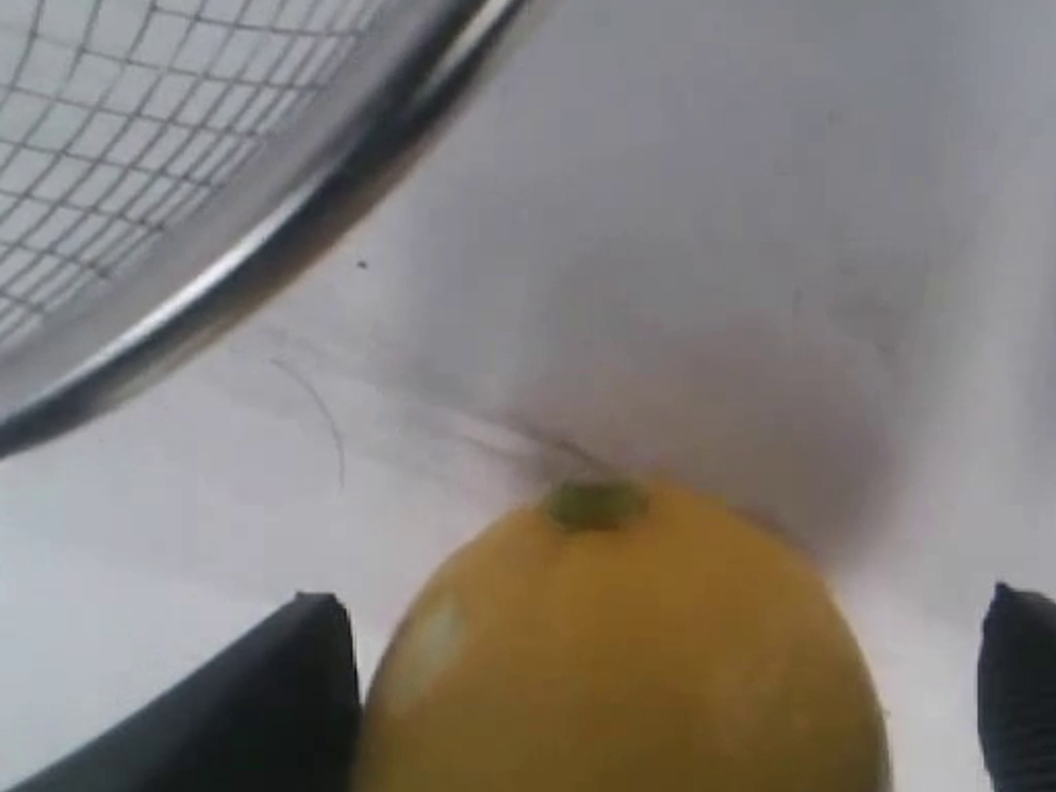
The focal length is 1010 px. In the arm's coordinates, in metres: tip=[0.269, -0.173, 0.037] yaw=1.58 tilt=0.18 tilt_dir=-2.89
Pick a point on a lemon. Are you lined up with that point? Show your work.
Lemon: pixel (621, 710)
Spot straight below the gripper: (670, 664)
Offset right in the image ≈ -0.004 m
Offset up in the image ≈ 0.008 m (measured parallel to the ground, though from here the point appears below the landing spot)
Image right, in the arm's axes = (cos(yaw), sin(yaw)) = (cos(1.58), sin(1.58)) = (-0.009, 1.000)
Image up, in the arm's axes = (-sin(yaw), cos(yaw)) = (-1.000, -0.009)
Move = offset right * image right + offset up * image up = -0.004 * (-0.009, 1.000) + 0.008 * (-1.000, -0.009) = (-0.008, -0.004) m
Goal = tip + move = (0.269, -0.173) + (-0.008, -0.004) = (0.261, -0.177) m
Distance to move = sqrt((-0.008)^2 + (-0.004)^2) = 0.009 m
Lined up (within 0.02 m)? 0.009 < 0.02, so yes
